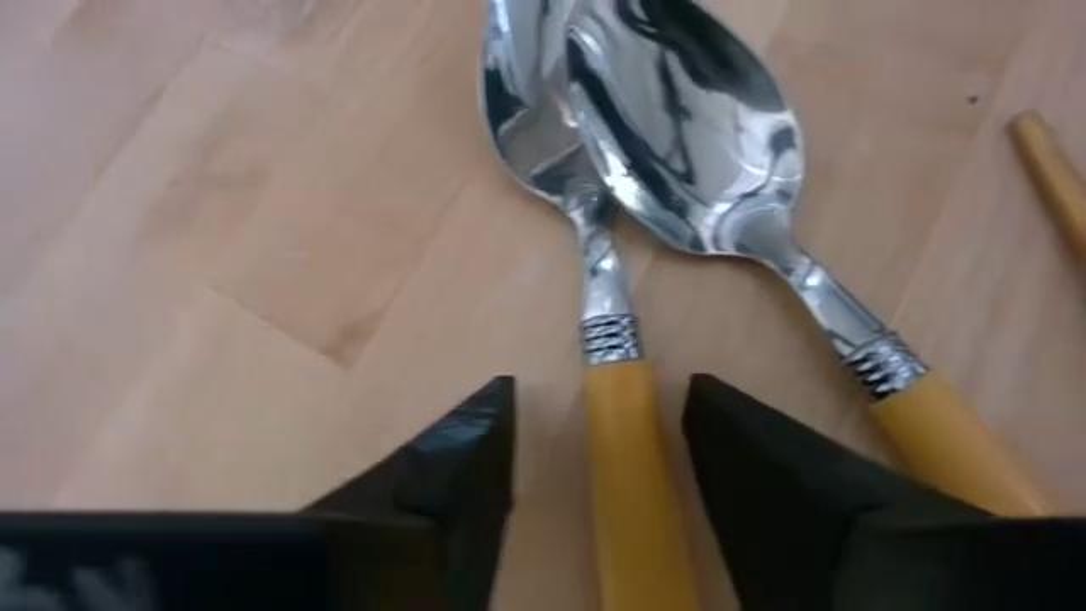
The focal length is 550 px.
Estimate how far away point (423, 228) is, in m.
0.105
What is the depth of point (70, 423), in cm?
11.2
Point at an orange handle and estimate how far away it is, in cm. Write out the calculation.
Location: (642, 554)
Edges: (595, 494), (673, 484)
Apparent size = √((673 - 595)² + (494 - 484)²) = 79 px
Real size ≈ 1.2 cm
Distance from the camera = focal length · real size / apparent size = 550 · 1.2 / 79 = 8.4 cm
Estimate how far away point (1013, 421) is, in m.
0.082
